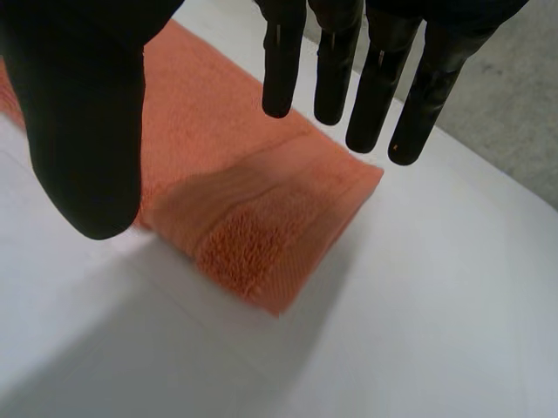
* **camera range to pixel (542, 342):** 0.281 m
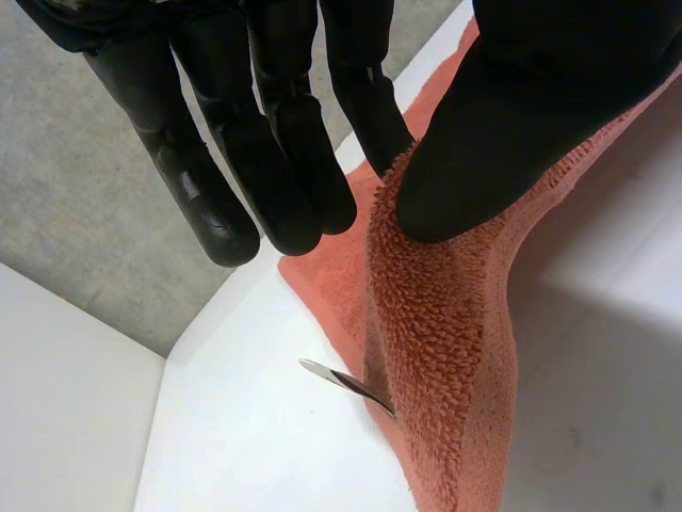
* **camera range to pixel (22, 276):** 0.574 m
